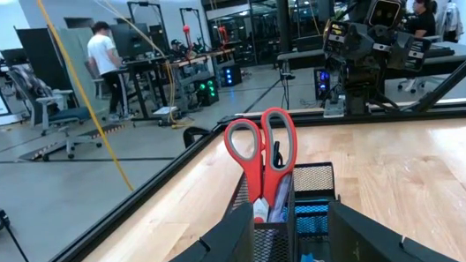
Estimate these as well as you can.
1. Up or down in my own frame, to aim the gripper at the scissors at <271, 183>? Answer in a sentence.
It's down.
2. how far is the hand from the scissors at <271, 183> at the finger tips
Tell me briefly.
roughly 16.9 cm
